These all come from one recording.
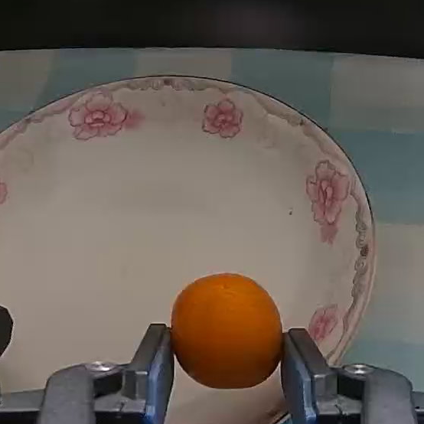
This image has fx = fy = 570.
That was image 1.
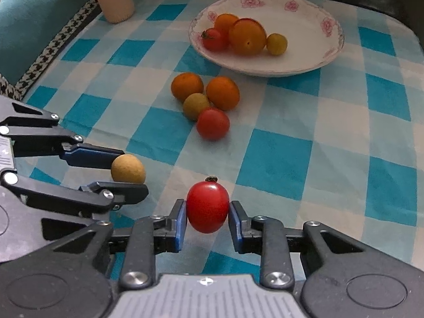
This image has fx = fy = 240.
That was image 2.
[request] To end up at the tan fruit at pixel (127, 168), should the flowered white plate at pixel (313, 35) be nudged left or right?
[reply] Left
